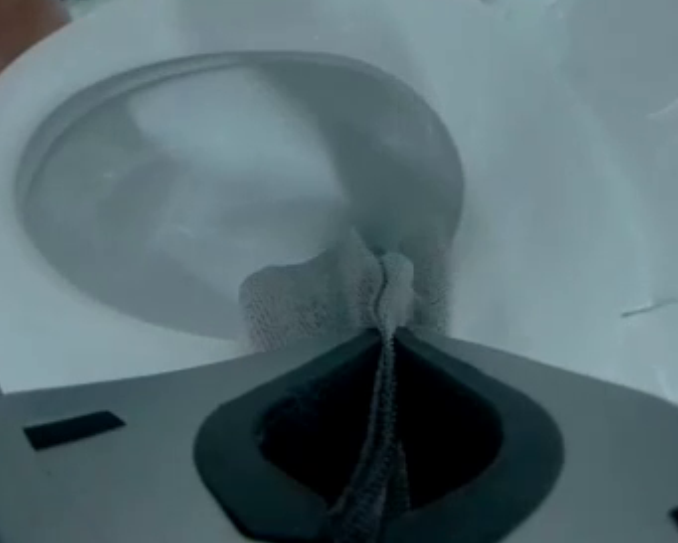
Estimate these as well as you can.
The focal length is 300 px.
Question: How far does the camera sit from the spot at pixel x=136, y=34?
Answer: About 175 millimeters from the camera.

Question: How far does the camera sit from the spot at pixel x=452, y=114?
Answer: About 174 millimeters from the camera.

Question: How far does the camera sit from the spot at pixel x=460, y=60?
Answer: About 173 millimeters from the camera.

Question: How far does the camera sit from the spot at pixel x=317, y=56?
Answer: About 195 millimeters from the camera.

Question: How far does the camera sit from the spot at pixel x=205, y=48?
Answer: About 190 millimeters from the camera.

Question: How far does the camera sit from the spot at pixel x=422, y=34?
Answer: About 177 millimeters from the camera.

